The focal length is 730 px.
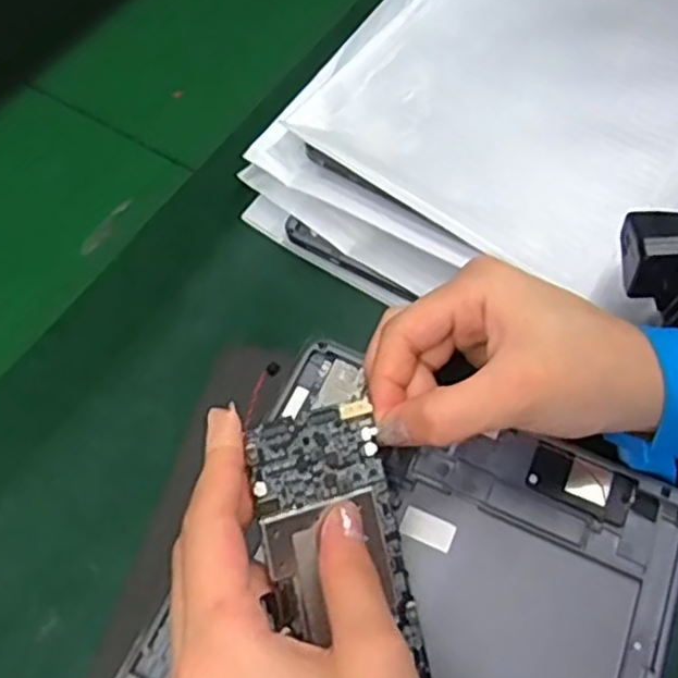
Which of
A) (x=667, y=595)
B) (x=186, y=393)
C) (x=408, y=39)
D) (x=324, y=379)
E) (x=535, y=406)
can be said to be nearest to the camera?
(x=535, y=406)

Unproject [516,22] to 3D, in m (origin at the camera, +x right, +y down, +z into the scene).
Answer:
(0.101, -0.182, 0.392)

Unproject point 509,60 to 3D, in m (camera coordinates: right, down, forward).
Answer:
(0.095, -0.156, 0.385)

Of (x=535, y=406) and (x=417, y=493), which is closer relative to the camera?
(x=535, y=406)

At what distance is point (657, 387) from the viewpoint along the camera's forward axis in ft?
0.84

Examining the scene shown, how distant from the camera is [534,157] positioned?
0.36m

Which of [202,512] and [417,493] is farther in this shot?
[417,493]

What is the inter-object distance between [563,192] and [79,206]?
0.26 meters

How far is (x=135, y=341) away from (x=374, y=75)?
181 millimetres

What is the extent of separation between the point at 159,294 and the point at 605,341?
21.1cm

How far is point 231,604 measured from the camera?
8.23 inches

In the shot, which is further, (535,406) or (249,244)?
(249,244)

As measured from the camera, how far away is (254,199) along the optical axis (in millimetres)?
380

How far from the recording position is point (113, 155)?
0.41 m

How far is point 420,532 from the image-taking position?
0.29 m

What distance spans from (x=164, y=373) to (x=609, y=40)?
29.9 cm

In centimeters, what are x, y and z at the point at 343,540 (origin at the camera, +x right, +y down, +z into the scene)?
(0.3, 6.2, 24.7)

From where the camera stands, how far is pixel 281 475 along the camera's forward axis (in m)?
0.26

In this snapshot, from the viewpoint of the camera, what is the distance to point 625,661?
26.9 cm

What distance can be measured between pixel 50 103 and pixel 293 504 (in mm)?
302

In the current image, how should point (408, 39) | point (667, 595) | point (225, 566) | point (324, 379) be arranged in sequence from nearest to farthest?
point (225, 566) → point (667, 595) → point (324, 379) → point (408, 39)

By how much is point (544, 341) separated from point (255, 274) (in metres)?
0.17

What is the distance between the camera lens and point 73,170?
41.5 centimetres
